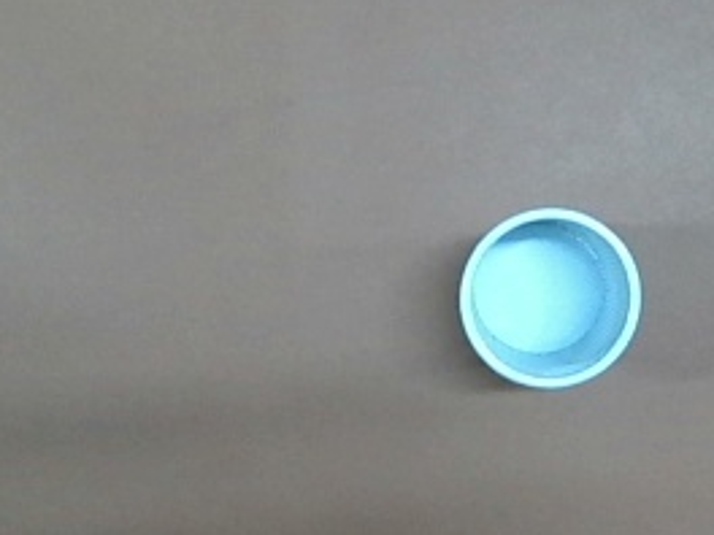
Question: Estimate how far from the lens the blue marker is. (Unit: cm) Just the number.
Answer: not visible

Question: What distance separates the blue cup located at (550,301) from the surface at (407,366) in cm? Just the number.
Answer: 9.4

